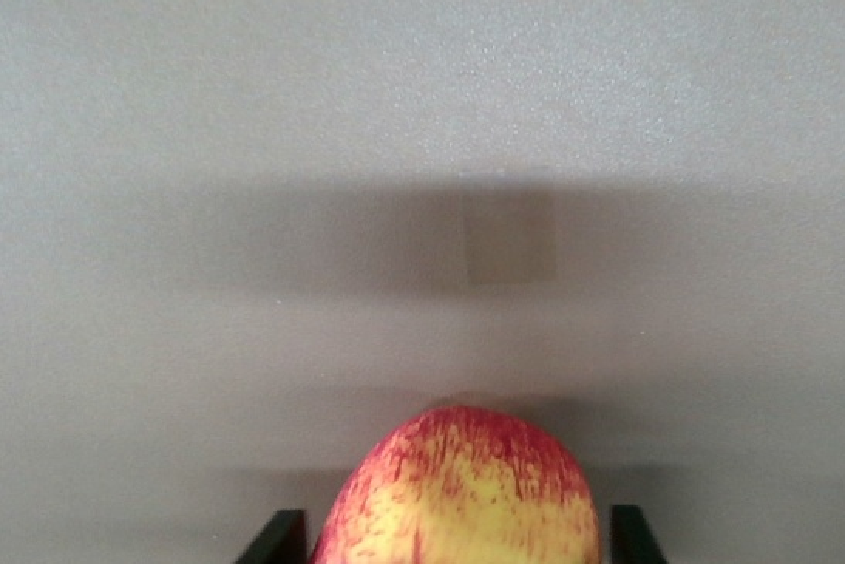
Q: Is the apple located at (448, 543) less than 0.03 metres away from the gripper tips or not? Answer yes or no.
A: no
